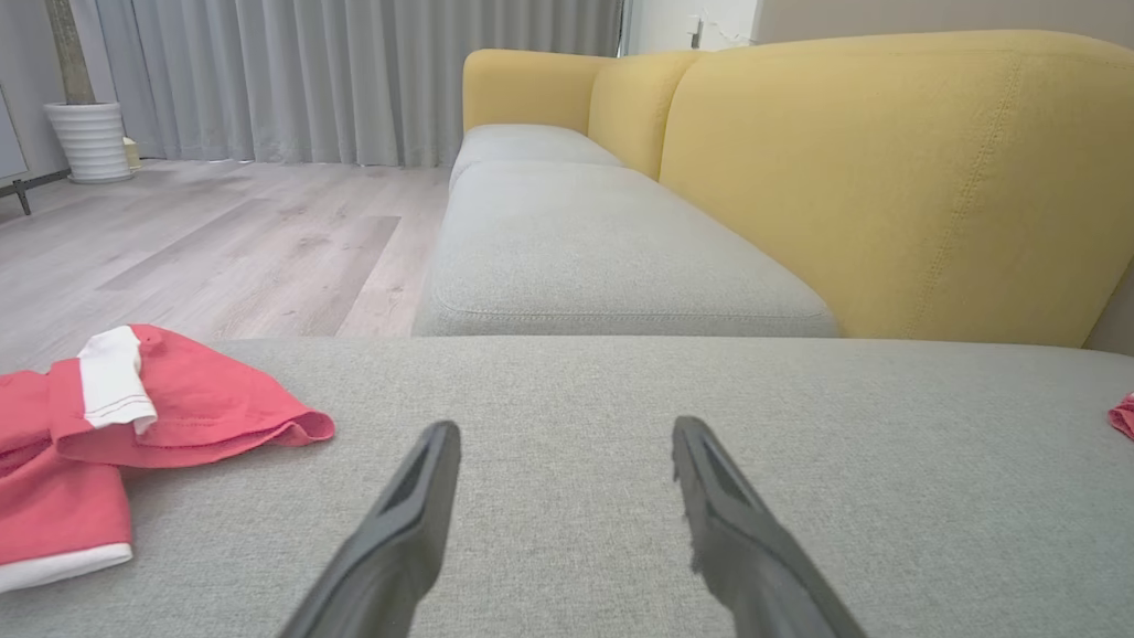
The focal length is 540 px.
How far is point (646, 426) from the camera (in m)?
0.350
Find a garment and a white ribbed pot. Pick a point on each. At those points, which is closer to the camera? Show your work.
Garment: pixel (6, 516), depth ≈ 23.2 cm
White ribbed pot: pixel (84, 124), depth ≈ 254.0 cm
Depths: 23.2 < 254.0
Answer: garment
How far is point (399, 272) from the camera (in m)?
1.754
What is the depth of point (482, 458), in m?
0.316
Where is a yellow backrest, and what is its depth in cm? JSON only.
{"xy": [938, 165], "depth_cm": 61.3}
